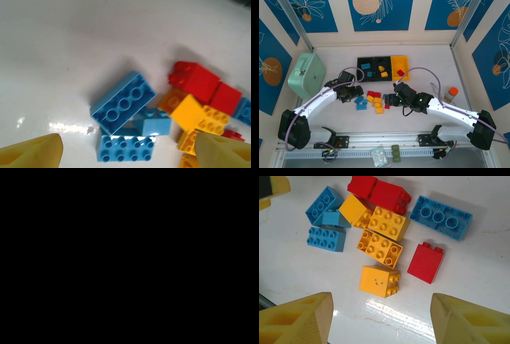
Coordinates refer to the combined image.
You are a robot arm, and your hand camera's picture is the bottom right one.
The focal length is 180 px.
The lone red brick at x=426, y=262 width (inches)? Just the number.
1.3

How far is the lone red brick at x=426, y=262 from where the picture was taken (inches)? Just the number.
8.2

